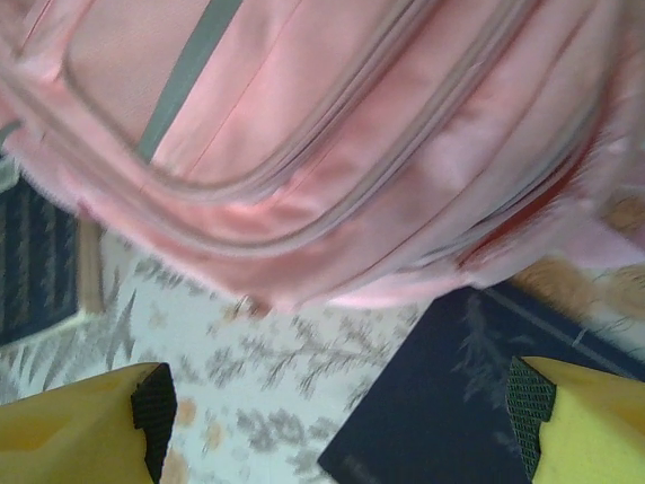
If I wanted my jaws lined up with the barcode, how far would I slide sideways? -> Left: 0.305 m
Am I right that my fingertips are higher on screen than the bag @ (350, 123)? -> No
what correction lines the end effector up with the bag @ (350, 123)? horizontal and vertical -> Right: 0.006 m, up: 0.029 m
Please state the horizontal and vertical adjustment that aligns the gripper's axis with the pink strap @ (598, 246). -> Right: 0.137 m, down: 0.040 m
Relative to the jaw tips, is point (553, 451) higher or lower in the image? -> Lower
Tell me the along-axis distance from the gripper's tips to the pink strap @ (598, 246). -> 0.128 m
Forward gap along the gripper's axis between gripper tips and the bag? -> 0.109 m
